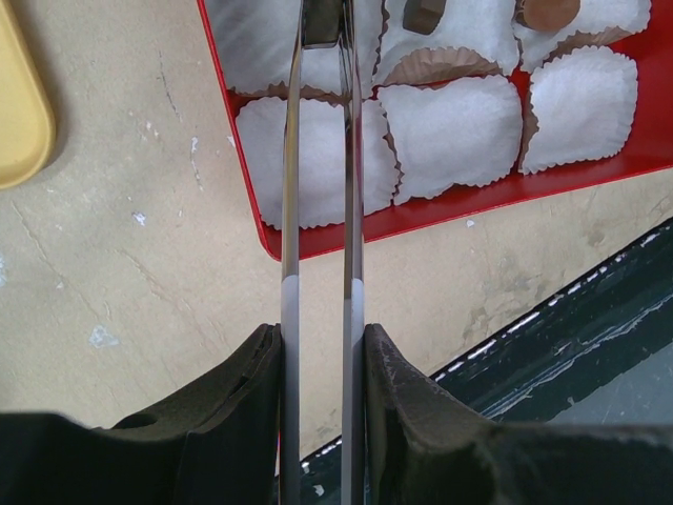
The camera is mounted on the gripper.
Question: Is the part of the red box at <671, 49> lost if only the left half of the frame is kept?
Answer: yes

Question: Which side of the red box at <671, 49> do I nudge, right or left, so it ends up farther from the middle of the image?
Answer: left

